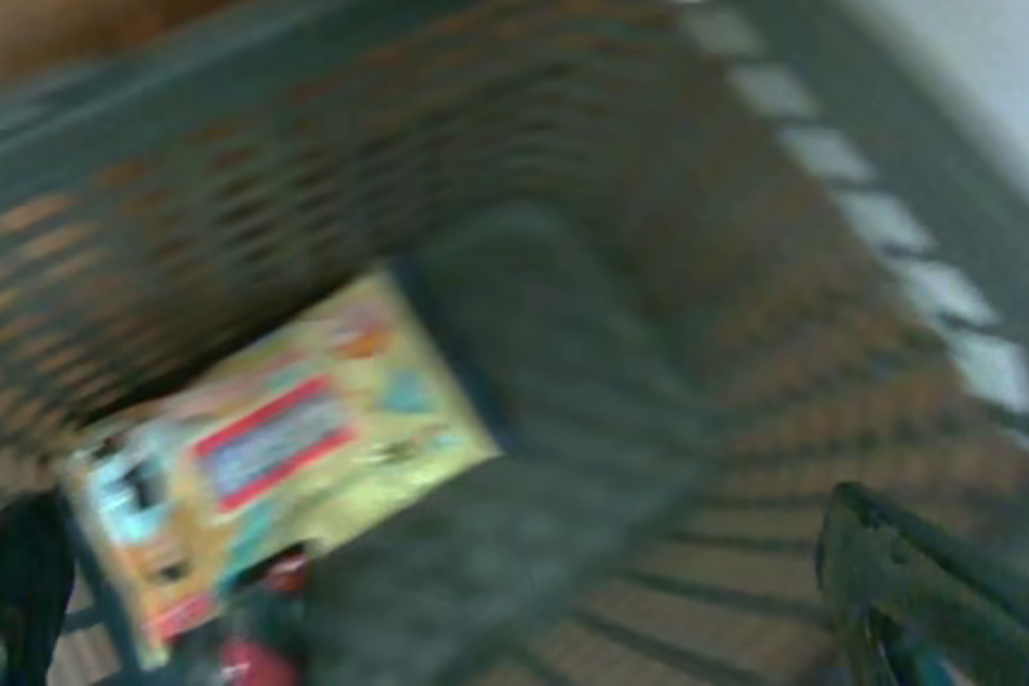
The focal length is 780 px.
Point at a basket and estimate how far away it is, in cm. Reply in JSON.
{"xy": [562, 99], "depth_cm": 42.0}
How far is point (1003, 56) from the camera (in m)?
0.43
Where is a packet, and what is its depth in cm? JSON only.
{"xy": [329, 423], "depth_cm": 44.6}
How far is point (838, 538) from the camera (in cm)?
9.1
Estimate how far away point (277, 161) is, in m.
0.34
